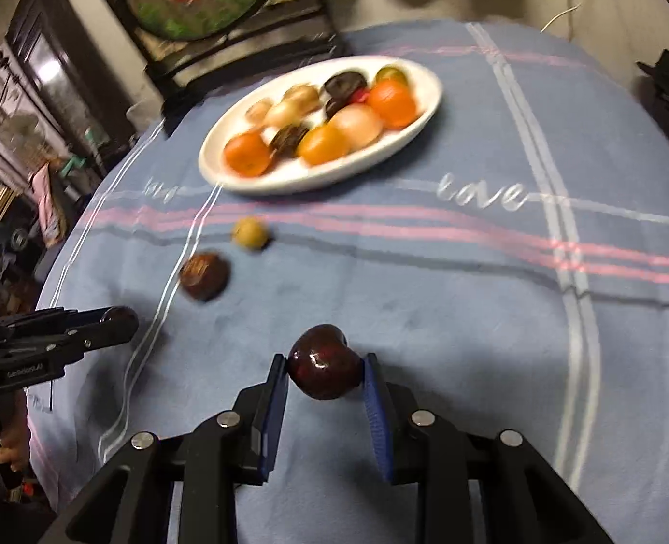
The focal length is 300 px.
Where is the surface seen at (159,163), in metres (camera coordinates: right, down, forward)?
(-0.275, -0.177, 0.389)

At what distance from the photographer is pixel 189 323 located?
21.3cm

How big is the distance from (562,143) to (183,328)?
359 millimetres

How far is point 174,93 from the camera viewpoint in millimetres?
447

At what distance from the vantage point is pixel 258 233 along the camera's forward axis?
0.701 feet

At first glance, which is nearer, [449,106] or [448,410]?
[448,410]

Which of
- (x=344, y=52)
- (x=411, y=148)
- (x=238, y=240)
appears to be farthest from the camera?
(x=344, y=52)

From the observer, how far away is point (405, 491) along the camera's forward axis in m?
0.113

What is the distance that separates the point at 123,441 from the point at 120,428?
1.3 centimetres

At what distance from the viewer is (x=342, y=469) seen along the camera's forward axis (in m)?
0.128

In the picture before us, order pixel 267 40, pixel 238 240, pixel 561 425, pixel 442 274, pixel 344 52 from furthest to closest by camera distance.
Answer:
pixel 267 40
pixel 344 52
pixel 238 240
pixel 442 274
pixel 561 425

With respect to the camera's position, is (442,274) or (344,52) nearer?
(442,274)

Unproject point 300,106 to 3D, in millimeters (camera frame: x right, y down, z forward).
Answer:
(-37, -186, 294)

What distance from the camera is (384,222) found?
0.202 metres

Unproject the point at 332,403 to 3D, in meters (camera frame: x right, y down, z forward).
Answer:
(-0.001, 0.071, 0.150)

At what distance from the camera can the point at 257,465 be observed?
2.36 inches

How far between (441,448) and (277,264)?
0.175 metres

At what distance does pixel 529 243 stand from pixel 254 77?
53.9cm

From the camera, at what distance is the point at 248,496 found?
13.0 centimetres

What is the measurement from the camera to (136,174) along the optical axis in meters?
0.402

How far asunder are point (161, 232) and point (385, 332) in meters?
0.265

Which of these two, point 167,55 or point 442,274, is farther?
point 167,55

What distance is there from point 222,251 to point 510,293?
21.6 cm
